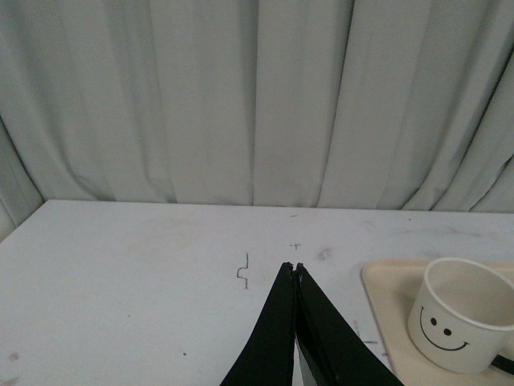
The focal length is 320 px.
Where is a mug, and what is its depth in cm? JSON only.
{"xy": [461, 318], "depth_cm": 28.7}
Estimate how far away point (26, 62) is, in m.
0.436
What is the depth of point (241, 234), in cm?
52.3
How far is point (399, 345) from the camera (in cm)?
35.8
